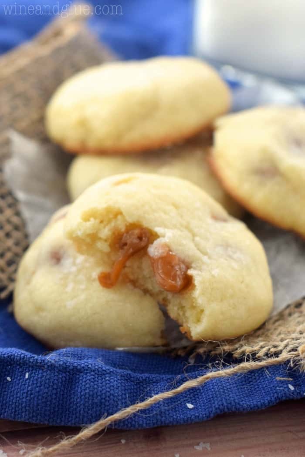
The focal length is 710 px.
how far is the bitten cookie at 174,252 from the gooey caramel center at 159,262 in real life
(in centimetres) Roughly 0.5 centimetres in a straight line.
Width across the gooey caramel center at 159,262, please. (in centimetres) Close to 2.0 centimetres.
